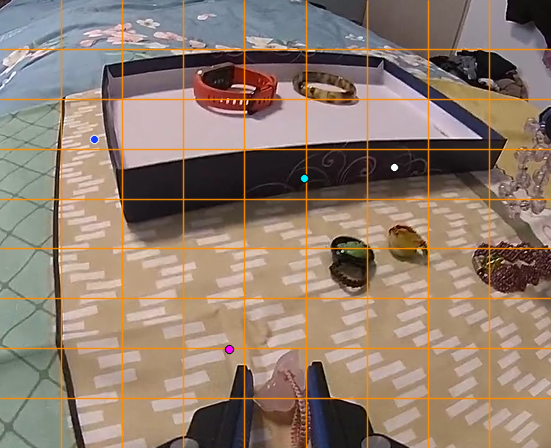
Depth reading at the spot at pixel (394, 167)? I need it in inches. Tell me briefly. Approximately 9.3 inches.
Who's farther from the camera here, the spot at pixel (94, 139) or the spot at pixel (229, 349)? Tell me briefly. It's the spot at pixel (94, 139).
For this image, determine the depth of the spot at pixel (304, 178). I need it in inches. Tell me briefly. 8.3 inches or so.
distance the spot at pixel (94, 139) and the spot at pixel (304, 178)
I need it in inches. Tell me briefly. Approximately 6.1 inches.
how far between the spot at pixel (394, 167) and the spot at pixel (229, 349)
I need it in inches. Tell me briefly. Best guess: 6.4 inches.
